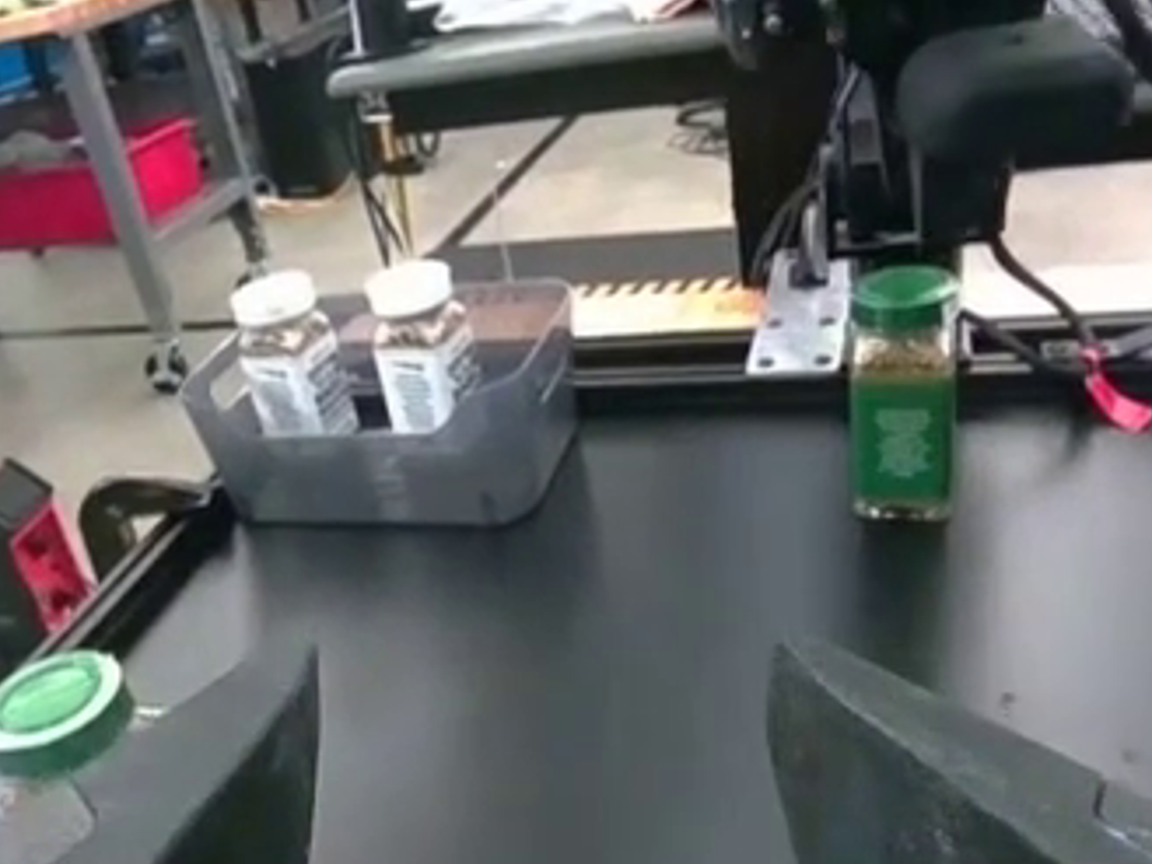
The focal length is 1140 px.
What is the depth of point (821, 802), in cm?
9.4
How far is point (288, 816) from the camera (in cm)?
9.1
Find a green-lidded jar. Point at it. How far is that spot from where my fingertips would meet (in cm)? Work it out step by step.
Where the fingertips would meet: at (549, 684), depth ~ 11.0 cm
Green-lidded jar: at (905, 313), depth ~ 46.7 cm
Forward = object depth - fingertip depth = 46.7 - 11.0 = 35.7 cm
Right of the fingertips ~ 18.0 cm
Down from the fingertips ~ -9.0 cm
Total distance = sqrt(forward**2 + right**2 + down**2) = sqrt(35.7**2 + 18.0**2 + (-9.0)**2) = 41.0 cm
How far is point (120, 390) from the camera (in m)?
3.26
